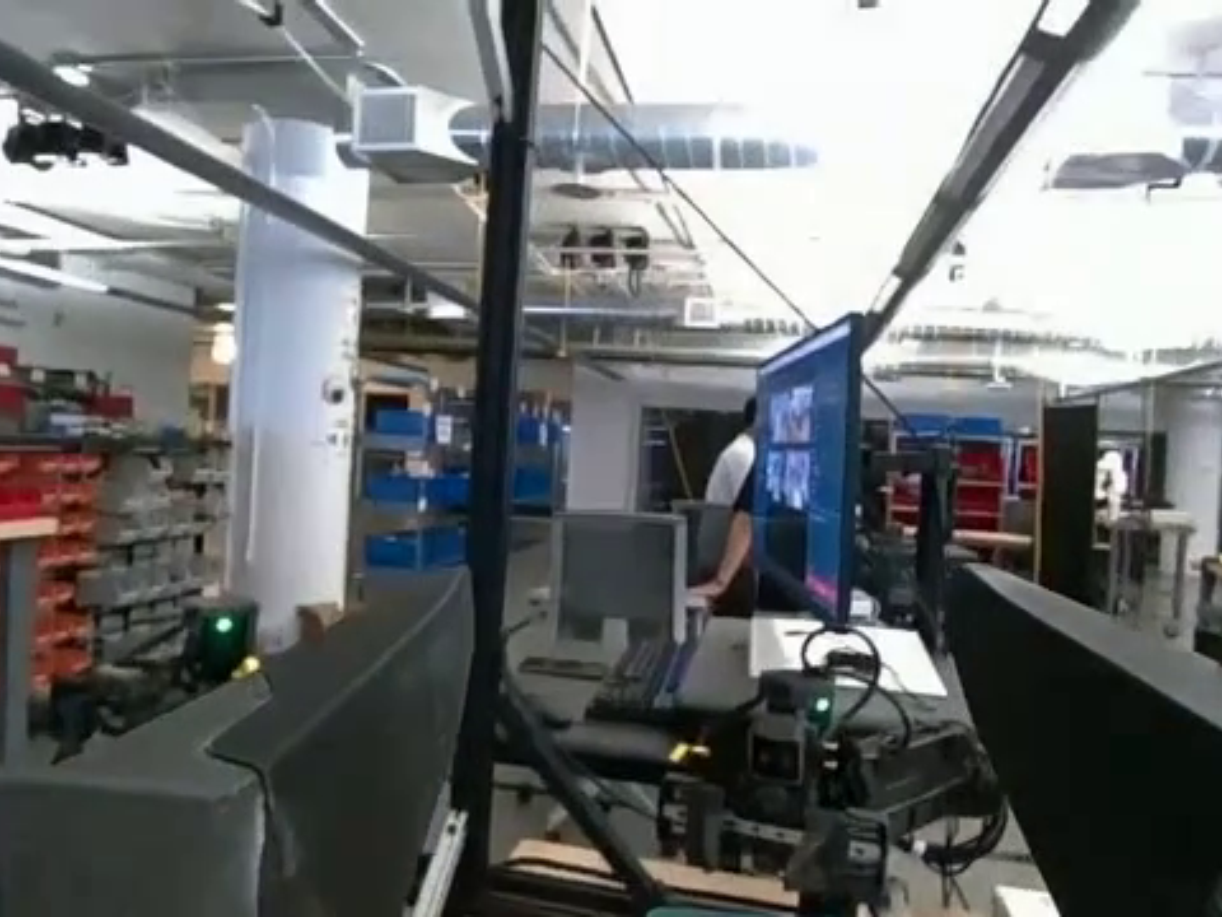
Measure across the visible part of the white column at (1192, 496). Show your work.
Physical size ≈ 100.1 cm
Edge pixels: (1192, 398), (1192, 561)
Size in pixels = 561 - 398 = 163 px
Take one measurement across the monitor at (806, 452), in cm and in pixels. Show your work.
Physical size ≈ 40.3 cm
Edge pixels: (802, 606), (810, 336)
Size in pixels = √((810 - 802)² + (606 - 336)²) = 270 px
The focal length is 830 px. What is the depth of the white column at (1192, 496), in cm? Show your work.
Depth = focal length · physical size / size in pixels = 830 · 100.1 / 163 = 509.7 cm
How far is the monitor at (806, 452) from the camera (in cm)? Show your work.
Depth = focal length · physical size / size in pixels = 830 · 40.3 / 270 = 123.9 cm
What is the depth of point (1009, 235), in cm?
445.8
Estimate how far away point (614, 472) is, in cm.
487.4
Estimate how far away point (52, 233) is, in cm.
480.2
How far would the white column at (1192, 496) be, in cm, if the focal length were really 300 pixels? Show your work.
Depth = focal length · physical size / size in pixels = 300 · 100.1 / 163 = 184.2 cm
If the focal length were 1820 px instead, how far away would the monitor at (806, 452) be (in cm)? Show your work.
Depth = focal length · physical size / size in pixels = 1820 · 40.3 / 270 = 271.7 cm
